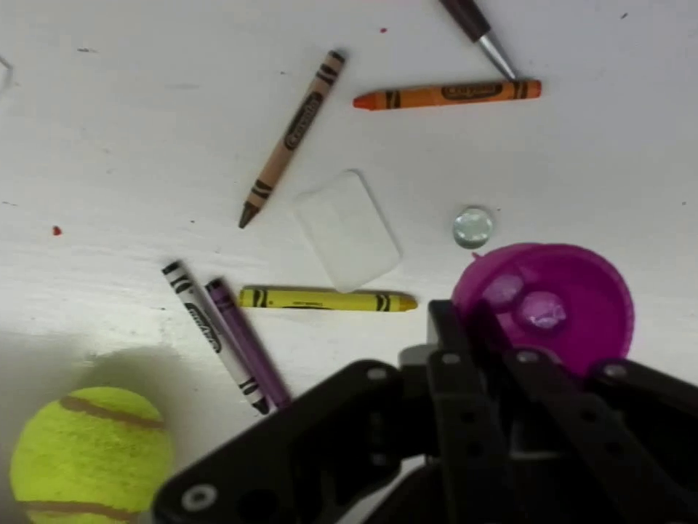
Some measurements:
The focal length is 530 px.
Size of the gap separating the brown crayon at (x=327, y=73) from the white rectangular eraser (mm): 13
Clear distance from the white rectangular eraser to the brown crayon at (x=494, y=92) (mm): 30
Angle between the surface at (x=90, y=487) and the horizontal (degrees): 19
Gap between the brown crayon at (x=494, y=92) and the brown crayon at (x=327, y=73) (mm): 12
